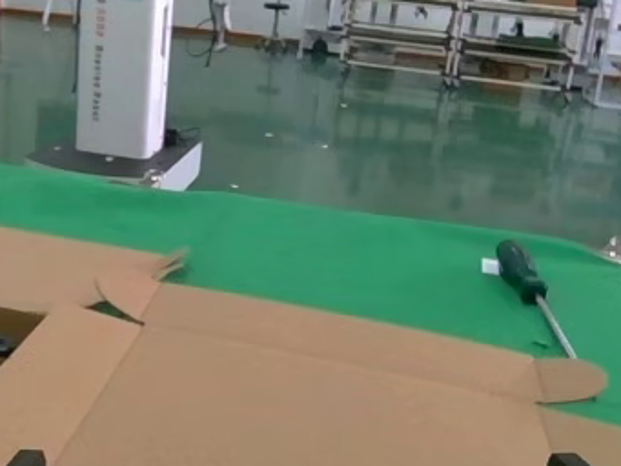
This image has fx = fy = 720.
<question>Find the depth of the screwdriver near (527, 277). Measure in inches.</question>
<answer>It's roughly 26 in from the lens.</answer>
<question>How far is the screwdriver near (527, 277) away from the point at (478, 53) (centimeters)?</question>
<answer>Just about 567 cm.</answer>
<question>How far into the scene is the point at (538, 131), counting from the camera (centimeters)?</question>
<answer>Approximately 490 cm.</answer>
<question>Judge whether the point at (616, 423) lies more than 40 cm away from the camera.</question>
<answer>Yes.</answer>
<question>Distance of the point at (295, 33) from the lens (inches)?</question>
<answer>254 in from the camera.</answer>
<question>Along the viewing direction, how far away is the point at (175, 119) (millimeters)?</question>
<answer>It's 4256 mm away.</answer>
